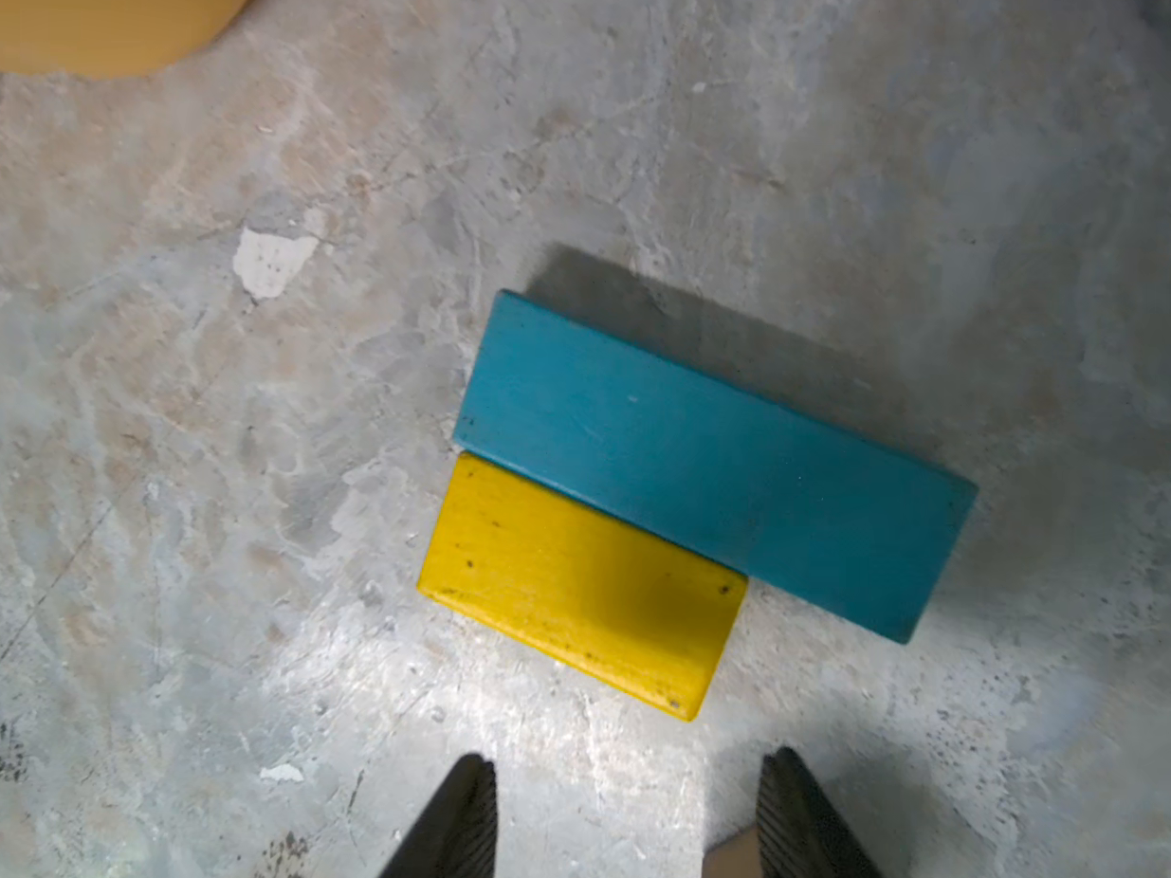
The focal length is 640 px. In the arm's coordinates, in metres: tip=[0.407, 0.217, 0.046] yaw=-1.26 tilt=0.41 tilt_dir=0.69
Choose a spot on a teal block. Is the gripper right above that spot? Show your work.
Teal block: at (713, 462)
Going straight down, the gripper lands at: (633, 694)
Offset right in the picture ≈ 0.014 m
Offset up in the picture ≈ 0.042 m
Picture right, in the arm's axes = (cos(yaw), sin(yaw)) = (cos(-1.26), sin(-1.26)) = (0.306, -0.952)
Picture up, in the arm's axes = (-sin(yaw), cos(yaw)) = (0.952, 0.306)
Move = offset right × picture right + offset up × picture up = 0.014 × (0.306, -0.952) + 0.042 × (0.952, 0.306) = (0.044, 0.000) m
New position = tip + move = (0.407, 0.217) + (0.044, 0.000) = (0.451, 0.217) m
Distance to move = √(0.044² + 0.000²) = 0.044 m
Lined up (within 0.02 m)? 0.044 ≥ 0.02, so no
